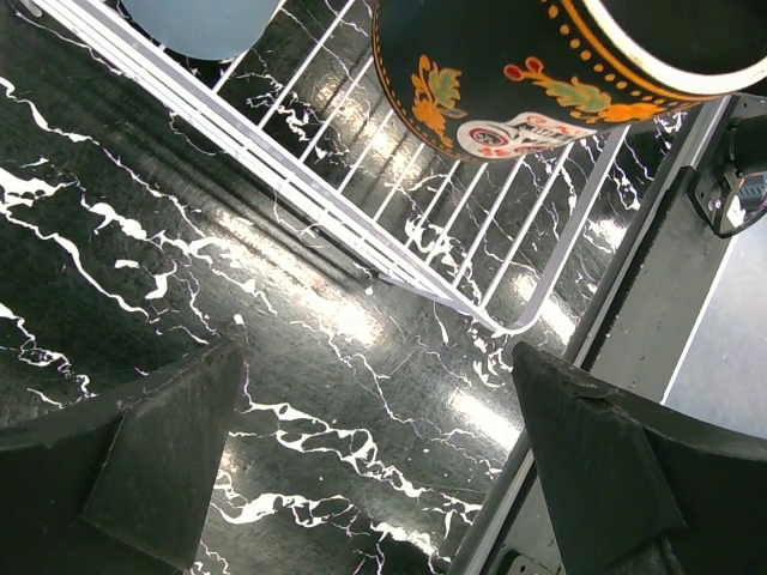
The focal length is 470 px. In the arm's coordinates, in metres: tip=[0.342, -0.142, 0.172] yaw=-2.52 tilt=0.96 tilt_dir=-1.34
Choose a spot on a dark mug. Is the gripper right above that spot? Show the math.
Dark mug: at (491, 78)
Going straight down, the gripper lands at: (257, 320)
Error right in the image ≈ 0.029 m
Error up in the image ≈ 0.086 m
Image right, in the arm's axes = (cos(yaw), sin(yaw)) = (cos(-2.52), sin(-2.52)) = (-0.813, -0.582)
Image up, in the arm's axes = (-sin(yaw), cos(yaw)) = (0.582, -0.813)
Move = error right * image right + error up * image up = 0.029 * (-0.813, -0.582) + 0.086 * (0.582, -0.813) = (0.026, -0.087) m
Target = tip + move = (0.342, -0.142) + (0.026, -0.087) = (0.368, -0.229) m
Distance to move = sqrt(0.026^2 + (-0.087)^2) = 0.091 m
Lined up (within 0.02 m)? 0.091 >= 0.02, so no
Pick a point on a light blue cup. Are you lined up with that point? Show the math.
Light blue cup: at (198, 29)
Going straight down, the gripper lands at: (257, 320)
Error right in the image ≈ -0.044 m
Error up in the image ≈ 0.142 m
Image right, in the arm's axes = (cos(yaw), sin(yaw)) = (cos(-2.52), sin(-2.52)) = (-0.813, -0.582)
Image up, in the arm's axes = (-sin(yaw), cos(yaw)) = (0.582, -0.813)
Move = error right * image right + error up * image up = -0.044 * (-0.813, -0.582) + 0.142 * (0.582, -0.813) = (0.118, -0.090) m
Target = tip + move = (0.342, -0.142) + (0.118, -0.090) = (0.460, -0.232) m
Distance to move = sqrt(0.118^2 + (-0.090)^2) = 0.148 m
Lined up (within 0.02 m)? 0.148 >= 0.02, so no
